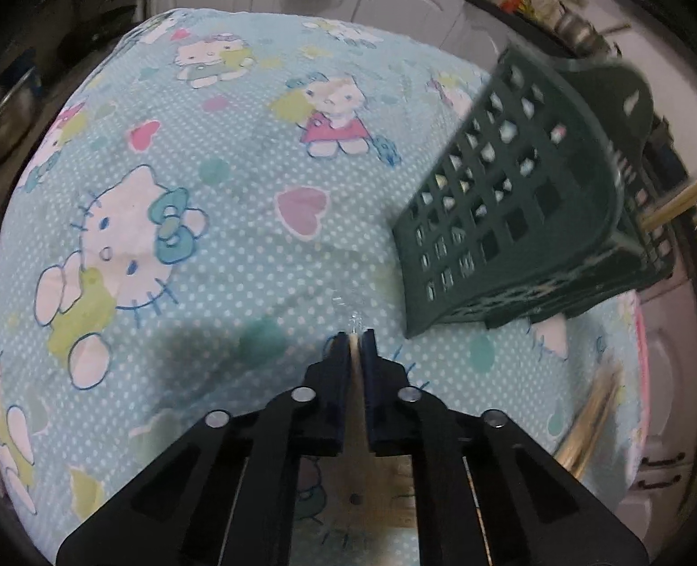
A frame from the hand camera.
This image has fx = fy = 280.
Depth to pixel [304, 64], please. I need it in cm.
About 20 centimetres.

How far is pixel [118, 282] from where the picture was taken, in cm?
Roughly 10 centimetres.

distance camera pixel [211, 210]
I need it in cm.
Maybe 13 centimetres.

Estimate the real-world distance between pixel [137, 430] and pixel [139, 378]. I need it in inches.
My estimate is 1 inch.

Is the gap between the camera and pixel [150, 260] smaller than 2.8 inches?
No.

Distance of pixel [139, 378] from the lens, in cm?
I'd estimate 9 centimetres.

